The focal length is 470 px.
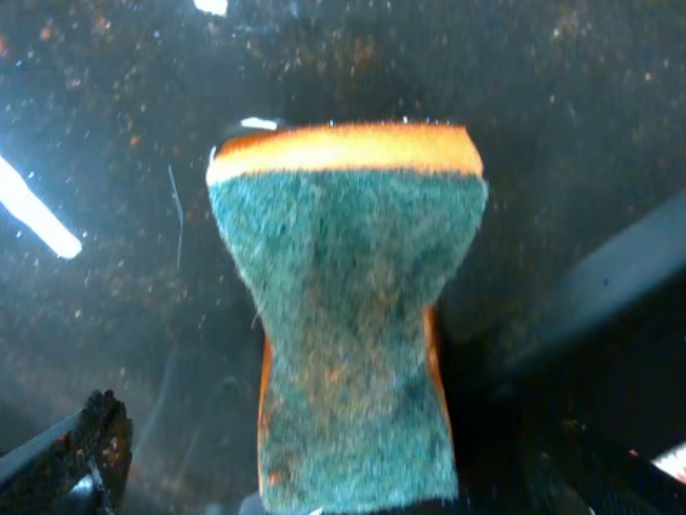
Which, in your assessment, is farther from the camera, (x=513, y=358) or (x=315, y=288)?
(x=513, y=358)

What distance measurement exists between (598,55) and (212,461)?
6.05 inches

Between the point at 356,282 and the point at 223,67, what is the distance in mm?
57

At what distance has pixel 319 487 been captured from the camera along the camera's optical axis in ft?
0.367

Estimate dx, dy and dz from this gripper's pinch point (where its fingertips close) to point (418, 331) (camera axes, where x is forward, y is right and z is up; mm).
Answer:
(2, 20, 19)

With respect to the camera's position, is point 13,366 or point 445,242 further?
point 13,366

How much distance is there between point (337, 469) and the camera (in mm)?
110

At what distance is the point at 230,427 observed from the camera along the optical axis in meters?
0.141

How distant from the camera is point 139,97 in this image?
0.104 metres

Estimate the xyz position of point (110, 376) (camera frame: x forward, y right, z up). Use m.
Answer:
(0.132, -0.068, -0.035)

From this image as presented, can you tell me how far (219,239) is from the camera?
117 millimetres

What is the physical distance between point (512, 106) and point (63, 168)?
0.352 feet

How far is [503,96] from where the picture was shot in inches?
4.24

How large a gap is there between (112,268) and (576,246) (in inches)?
4.79

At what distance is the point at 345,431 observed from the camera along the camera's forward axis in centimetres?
10.6

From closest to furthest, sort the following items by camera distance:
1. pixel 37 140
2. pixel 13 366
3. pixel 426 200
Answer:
pixel 426 200 → pixel 37 140 → pixel 13 366

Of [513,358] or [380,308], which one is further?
[513,358]

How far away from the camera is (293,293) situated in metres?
0.091

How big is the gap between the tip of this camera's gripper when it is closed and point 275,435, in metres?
0.018

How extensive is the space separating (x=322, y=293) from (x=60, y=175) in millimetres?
72

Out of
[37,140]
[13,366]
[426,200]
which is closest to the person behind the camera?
[426,200]

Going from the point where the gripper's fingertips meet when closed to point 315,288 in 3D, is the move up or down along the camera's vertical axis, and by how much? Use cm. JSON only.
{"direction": "up", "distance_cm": 2.8}

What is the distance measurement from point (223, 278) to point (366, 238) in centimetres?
5.1

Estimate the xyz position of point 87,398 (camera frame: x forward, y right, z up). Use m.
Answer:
(0.134, -0.076, -0.042)

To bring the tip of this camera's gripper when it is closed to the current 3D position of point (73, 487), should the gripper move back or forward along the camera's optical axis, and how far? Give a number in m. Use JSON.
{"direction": "back", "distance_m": 0.022}

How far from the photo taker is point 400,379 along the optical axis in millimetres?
102

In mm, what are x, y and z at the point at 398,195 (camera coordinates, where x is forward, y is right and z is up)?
(83, 10, 11)
